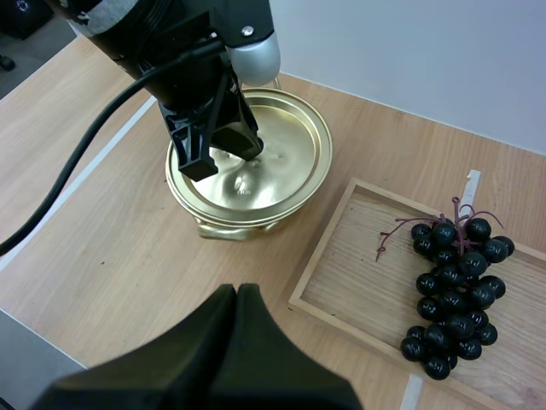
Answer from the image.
1. Say which is nearer to the lens: the tray near x=358, y=257 or the pot near x=231, y=225.
(1) the pot (2) the tray
(1)
2. Need depth of point x=386, y=395 from the camera.
(1) 64.2 centimeters (2) 13.4 centimeters (3) 140.5 centimeters (4) 29.3 centimeters
(4)
3. In this picture, how far from the camera is point x=496, y=30?
(1) 73.2 centimeters (2) 32.0 centimeters (3) 48.4 centimeters
(2)
4. Taking point x=246, y=36 as the reference, how far behind it is point x=424, y=122 in depth?
(1) 25.8 centimeters (2) 55.8 centimeters (3) 37.9 centimeters (4) 17.5 centimeters
(1)
5. Given point x=517, y=116 and point x=49, y=113, return the one closer to the camera.
(1) point x=49, y=113 (2) point x=517, y=116
(2)
6. how far away is point x=359, y=50 from the camera in this shot
(1) 41.0 centimeters (2) 20.2 centimeters (3) 83.2 centimeters
(1)
